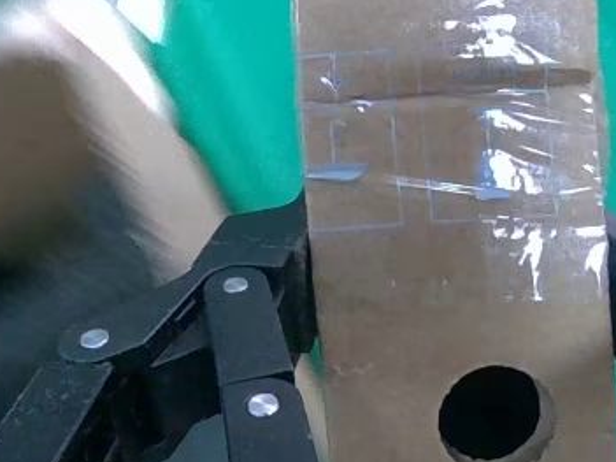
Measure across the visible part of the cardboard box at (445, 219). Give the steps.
True span ≈ 5.0 cm
Edge pixels: (311, 226), (602, 212)
Span in the image = sqrt((602 - 311)^2 + (226 - 212)^2) = 291 px
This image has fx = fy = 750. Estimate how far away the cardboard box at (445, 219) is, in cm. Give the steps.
Depth = focal length * true span / span in the image = 750 * 5.0 / 291 = 12.9 cm
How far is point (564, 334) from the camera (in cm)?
13.1
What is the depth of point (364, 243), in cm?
13.1
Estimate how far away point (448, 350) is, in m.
0.132
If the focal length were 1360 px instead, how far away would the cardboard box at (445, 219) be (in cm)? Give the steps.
Depth = focal length * true span / span in the image = 1360 * 5.0 / 291 = 23.4 cm
